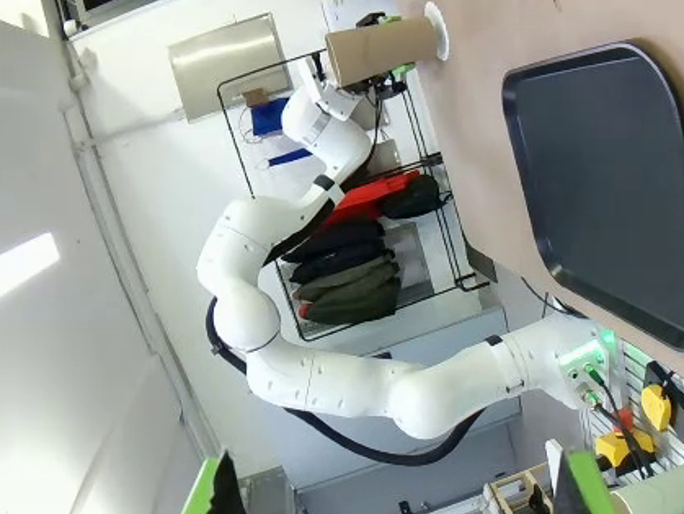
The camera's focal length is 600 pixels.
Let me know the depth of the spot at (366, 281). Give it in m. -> I'd say 3.884 metres.
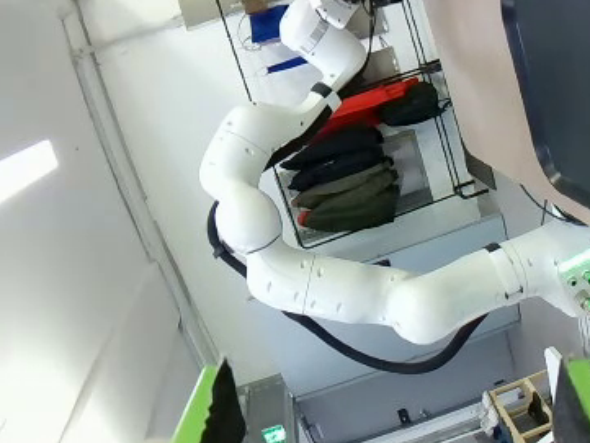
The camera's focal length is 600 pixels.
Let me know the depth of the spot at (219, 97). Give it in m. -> I'd say 4.499 metres.
